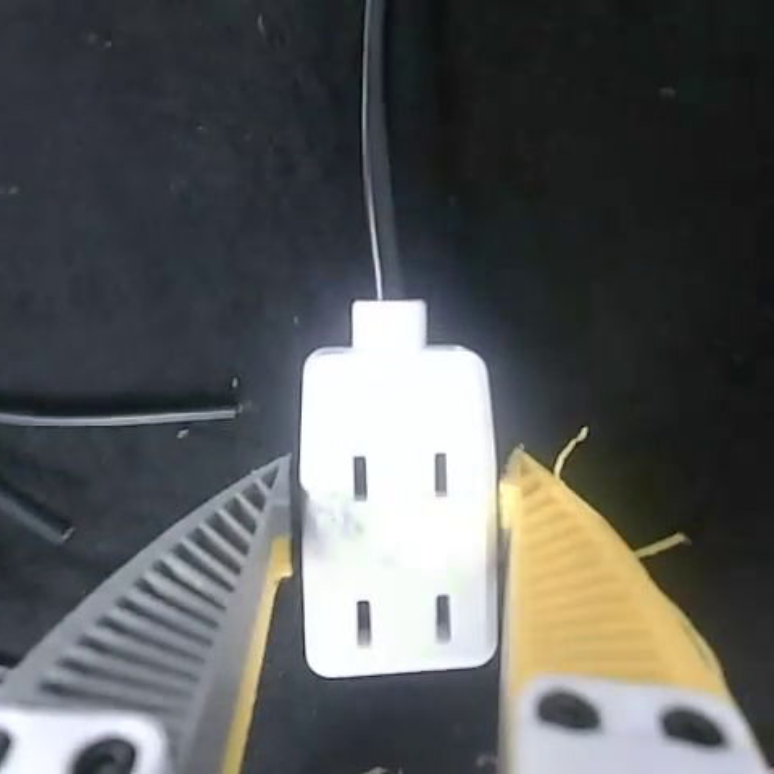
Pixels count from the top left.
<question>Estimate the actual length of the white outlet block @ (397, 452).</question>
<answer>about 6.0 cm</answer>
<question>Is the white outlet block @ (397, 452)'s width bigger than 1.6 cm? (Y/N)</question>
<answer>Y</answer>
